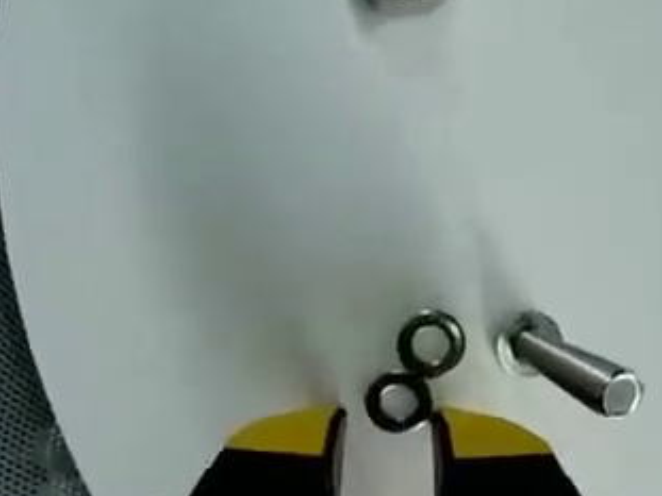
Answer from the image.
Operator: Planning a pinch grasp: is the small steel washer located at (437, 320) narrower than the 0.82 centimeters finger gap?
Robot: No.
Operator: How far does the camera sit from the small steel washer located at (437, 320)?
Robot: Approx. 0.121 meters.
